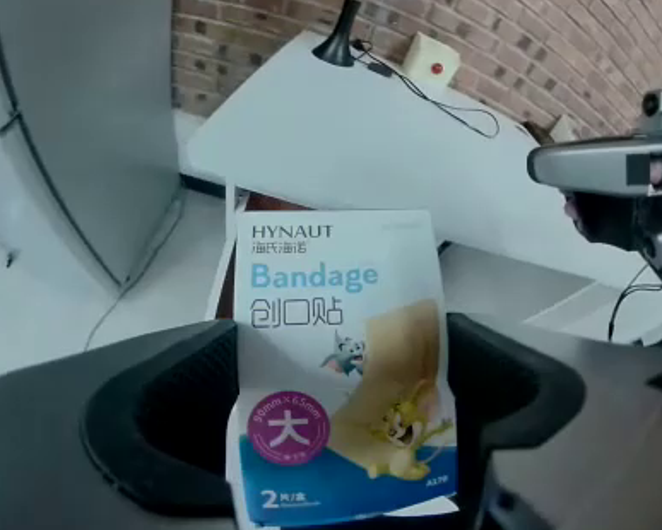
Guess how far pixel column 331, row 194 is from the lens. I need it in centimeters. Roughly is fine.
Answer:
24 centimeters
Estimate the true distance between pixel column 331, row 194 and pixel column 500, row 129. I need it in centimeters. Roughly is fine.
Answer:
62 centimeters
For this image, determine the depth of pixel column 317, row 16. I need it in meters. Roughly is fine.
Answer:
0.47 meters
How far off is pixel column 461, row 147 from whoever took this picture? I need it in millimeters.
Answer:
390 millimeters
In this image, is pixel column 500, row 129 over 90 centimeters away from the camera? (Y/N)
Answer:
N
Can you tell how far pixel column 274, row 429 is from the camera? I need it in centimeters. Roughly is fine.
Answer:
10 centimeters
